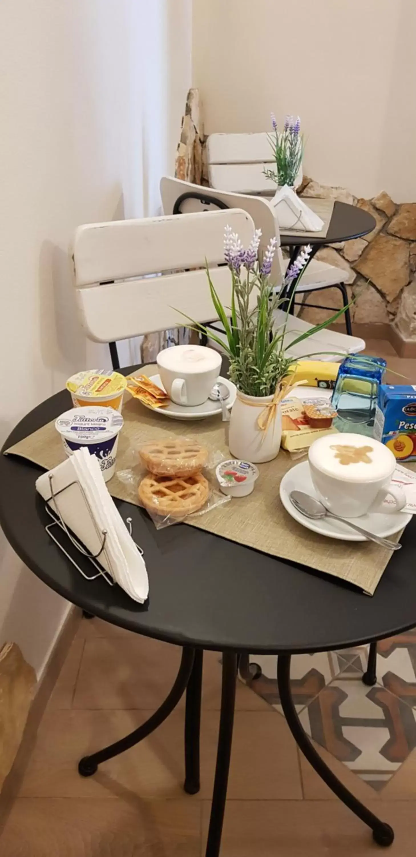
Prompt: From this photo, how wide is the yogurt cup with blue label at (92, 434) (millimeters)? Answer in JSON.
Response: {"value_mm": 76}

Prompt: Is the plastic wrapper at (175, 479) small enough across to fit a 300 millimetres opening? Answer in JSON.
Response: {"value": true}

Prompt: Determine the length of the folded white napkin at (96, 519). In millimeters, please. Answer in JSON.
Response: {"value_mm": 165}

